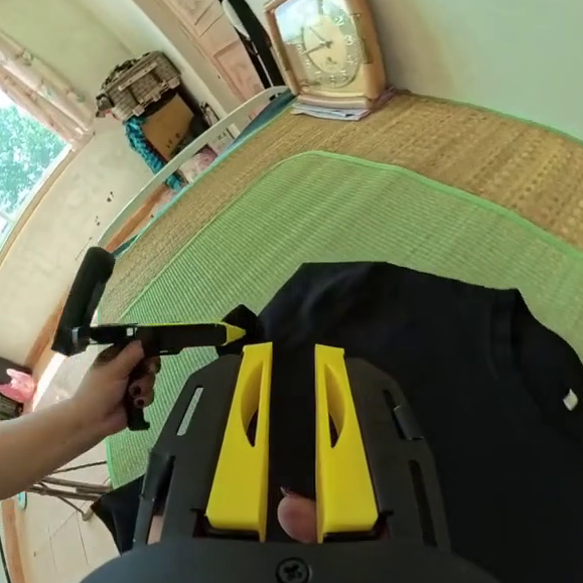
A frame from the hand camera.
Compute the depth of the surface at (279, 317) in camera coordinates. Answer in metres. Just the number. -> 0.348
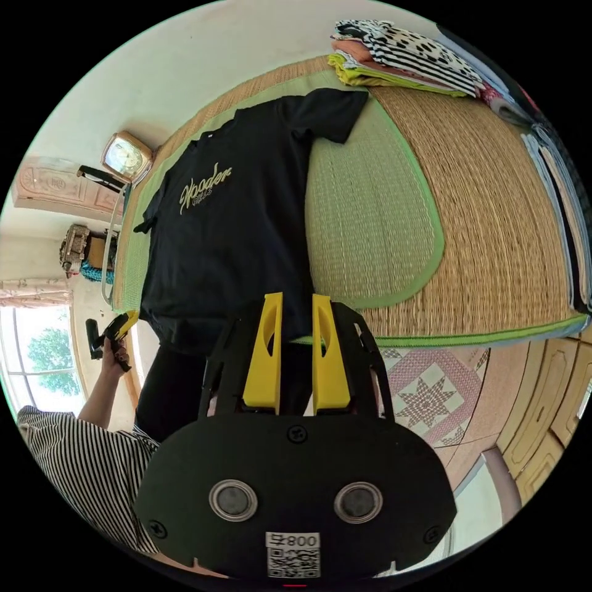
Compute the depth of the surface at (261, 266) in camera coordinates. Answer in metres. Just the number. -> 0.255
